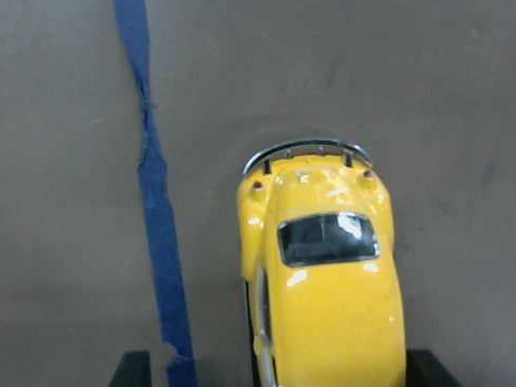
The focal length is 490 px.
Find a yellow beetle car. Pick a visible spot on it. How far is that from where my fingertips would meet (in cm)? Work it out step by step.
Where the fingertips would meet: pixel (275, 372), depth ≈ 16.0 cm
Yellow beetle car: pixel (315, 207), depth ≈ 14.1 cm
Ahead = object depth − fingertip depth = 14.1 − 16.0 = -1.9 cm
Right of the fingertips ≈ 1.0 cm
Down from the fingertips ≈ -5.4 cm
Distance = √(ahead² + right² + down²) = √((-1.9)² + 1.0² + (-5.4)²) = 5.8 cm
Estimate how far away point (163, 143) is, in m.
0.17
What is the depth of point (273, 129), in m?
0.17
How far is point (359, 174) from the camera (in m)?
0.15
